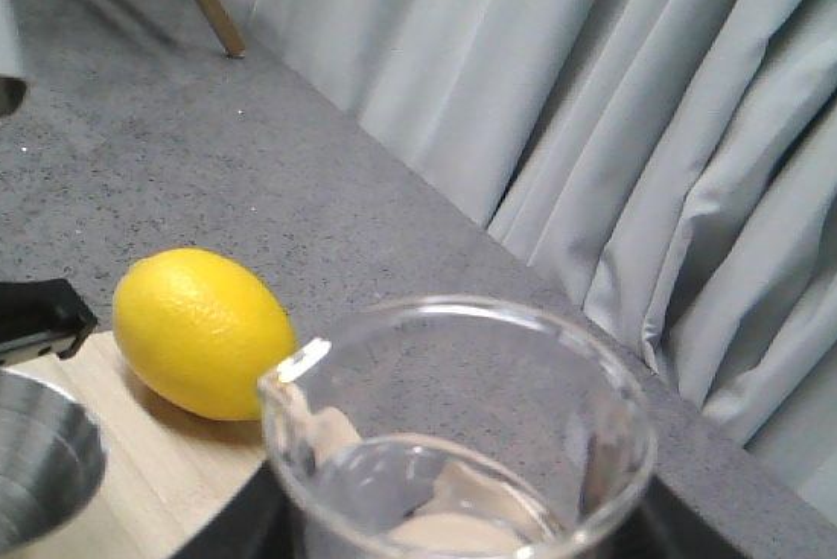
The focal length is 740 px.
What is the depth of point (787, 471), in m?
0.59
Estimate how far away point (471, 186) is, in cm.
69.7
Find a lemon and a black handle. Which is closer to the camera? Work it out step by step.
Lemon: at (200, 329), depth ≈ 29.9 cm
Black handle: at (17, 322), depth ≈ 20.9 cm
Compare the depths: 20.9 < 29.9
Answer: black handle
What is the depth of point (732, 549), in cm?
8.4
